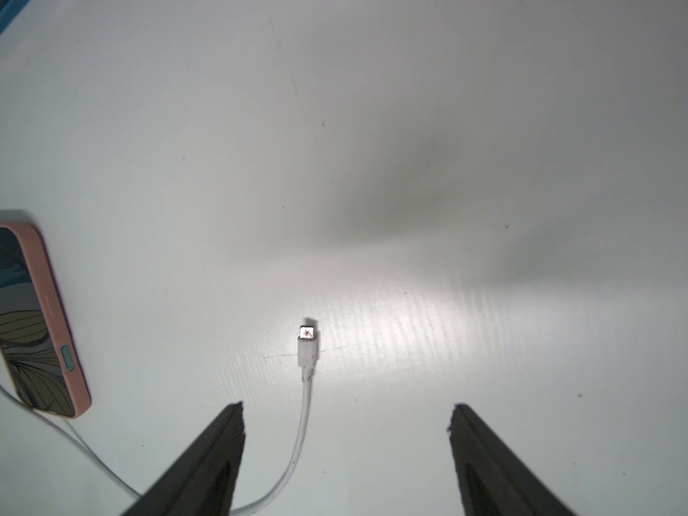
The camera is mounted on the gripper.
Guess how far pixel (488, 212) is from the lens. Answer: 0.125 m
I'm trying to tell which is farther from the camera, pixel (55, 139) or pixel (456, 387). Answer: pixel (55, 139)
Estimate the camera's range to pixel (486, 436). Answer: 0.078 m
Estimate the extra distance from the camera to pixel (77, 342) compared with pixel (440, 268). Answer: 0.089 m
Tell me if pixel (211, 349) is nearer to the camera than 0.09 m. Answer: no
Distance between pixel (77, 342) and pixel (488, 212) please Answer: 0.298 m
